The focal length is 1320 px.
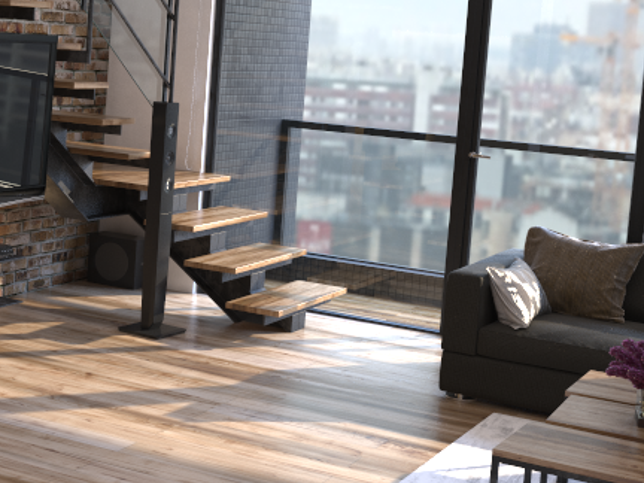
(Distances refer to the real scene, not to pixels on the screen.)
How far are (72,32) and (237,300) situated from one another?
198cm

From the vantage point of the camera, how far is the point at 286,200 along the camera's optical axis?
7.73m

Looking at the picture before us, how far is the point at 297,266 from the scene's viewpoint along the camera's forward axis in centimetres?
775

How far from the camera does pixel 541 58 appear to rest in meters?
7.07

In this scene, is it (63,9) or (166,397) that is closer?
(166,397)

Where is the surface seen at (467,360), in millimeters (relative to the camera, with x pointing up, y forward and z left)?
(-525, 6030, -639)

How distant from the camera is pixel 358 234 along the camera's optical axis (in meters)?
7.58

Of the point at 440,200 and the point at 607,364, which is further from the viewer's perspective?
the point at 440,200

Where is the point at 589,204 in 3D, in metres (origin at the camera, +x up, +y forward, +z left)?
(0.19, 7.05, -1.38)

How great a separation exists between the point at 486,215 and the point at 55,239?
2524 mm

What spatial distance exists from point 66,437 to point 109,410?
1.37ft

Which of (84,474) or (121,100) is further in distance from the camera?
(121,100)

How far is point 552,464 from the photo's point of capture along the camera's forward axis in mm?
4113

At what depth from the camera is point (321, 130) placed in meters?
7.60

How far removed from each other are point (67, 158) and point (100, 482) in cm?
273

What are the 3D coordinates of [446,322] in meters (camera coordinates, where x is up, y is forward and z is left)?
(-0.36, 6.05, -0.55)

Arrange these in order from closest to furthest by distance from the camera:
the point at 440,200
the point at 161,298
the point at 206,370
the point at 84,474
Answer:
the point at 84,474
the point at 206,370
the point at 161,298
the point at 440,200

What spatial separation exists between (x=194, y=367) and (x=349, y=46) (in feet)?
7.30

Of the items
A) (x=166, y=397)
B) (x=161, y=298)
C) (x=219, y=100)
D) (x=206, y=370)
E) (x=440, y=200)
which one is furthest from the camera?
(x=219, y=100)

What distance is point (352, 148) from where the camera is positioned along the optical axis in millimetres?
7531

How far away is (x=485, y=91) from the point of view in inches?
284

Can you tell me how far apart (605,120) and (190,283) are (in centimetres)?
262

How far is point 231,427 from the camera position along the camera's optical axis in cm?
536
